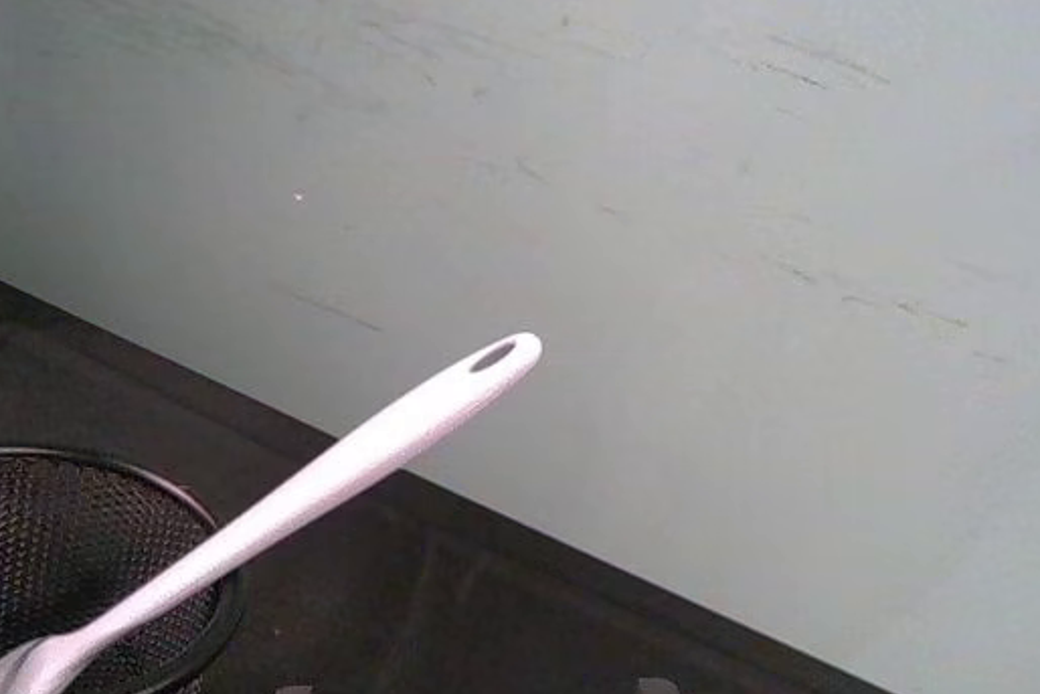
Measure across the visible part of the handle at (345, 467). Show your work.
Physical size ~ 13.0 cm
Edges: (84, 642), (537, 340)
Size in the image = sqrt((537 - 84)**2 + (642 - 340)**2) = 544 px
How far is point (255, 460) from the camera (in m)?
0.405
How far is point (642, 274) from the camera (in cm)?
66.6
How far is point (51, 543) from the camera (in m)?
0.215
